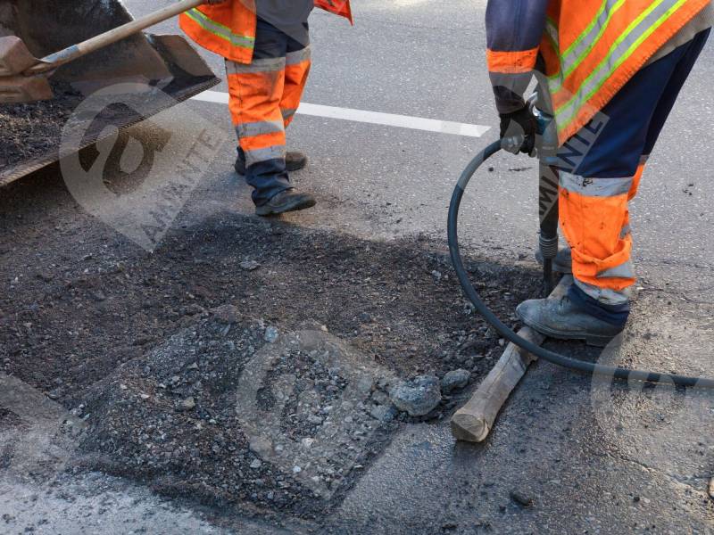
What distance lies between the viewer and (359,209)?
12.6ft

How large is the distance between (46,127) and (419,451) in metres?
2.69

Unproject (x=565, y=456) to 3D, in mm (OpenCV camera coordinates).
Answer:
(624, 565, 2404)

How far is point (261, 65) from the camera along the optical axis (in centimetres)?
355

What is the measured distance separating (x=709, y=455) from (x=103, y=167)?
124 inches

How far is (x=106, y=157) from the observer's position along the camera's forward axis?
14.0ft

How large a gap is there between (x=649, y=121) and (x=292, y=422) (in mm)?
1483

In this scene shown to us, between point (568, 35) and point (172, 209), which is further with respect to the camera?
point (172, 209)

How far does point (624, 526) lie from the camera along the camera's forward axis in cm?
219

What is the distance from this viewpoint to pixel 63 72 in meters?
4.46

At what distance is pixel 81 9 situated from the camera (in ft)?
14.2

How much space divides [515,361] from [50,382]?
1.62 meters

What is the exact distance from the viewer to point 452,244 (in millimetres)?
2848

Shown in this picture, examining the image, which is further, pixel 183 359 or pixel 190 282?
pixel 190 282

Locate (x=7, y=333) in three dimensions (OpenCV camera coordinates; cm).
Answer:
(-132, 25, 303)

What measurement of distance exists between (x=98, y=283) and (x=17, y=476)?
1.00 m

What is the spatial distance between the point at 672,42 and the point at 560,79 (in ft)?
1.17

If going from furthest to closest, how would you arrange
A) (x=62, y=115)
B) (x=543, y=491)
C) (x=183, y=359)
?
(x=62, y=115)
(x=183, y=359)
(x=543, y=491)

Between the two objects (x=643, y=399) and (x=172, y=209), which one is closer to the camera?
(x=643, y=399)

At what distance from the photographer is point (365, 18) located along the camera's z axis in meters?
6.01

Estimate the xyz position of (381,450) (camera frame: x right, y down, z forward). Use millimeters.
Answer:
(77, 572, 2506)

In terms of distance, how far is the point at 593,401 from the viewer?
2598 millimetres

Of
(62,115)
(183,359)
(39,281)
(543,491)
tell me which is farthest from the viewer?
(62,115)
